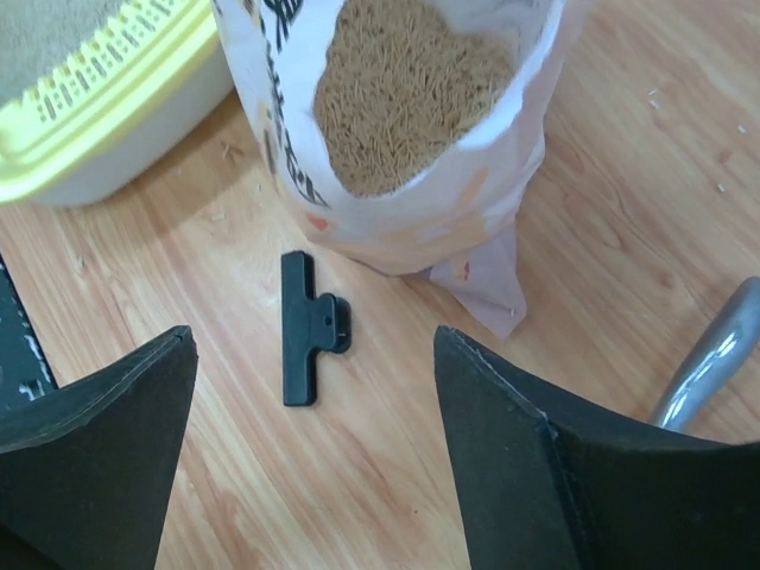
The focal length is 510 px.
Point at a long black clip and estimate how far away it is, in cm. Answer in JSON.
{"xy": [316, 317], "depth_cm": 32.3}
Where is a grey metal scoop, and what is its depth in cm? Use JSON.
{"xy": [726, 344], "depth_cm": 23.7}
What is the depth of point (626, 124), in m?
0.317
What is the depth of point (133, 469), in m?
0.102
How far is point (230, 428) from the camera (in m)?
0.335
